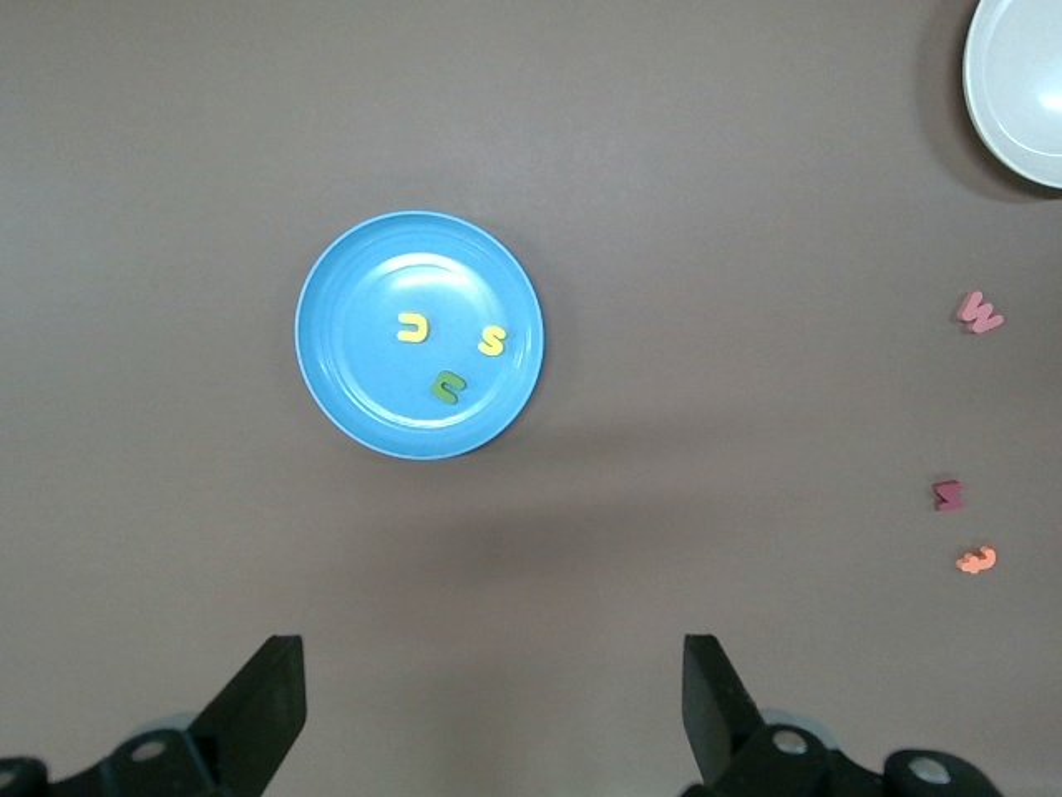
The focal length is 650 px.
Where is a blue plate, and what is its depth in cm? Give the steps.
Pixel: (418, 319)
Opposite edges: (330, 246), (507, 424)
Apparent size = sqrt((507 - 330)**2 + (424 - 246)**2) = 251 px
Physical size ~ 19.7 cm
Distance from the camera = focal length * physical size / apparent size = 650 * 19.7 / 251 = 51.0 cm
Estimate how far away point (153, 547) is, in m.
0.563
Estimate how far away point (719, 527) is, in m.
0.563
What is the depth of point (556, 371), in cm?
53.8
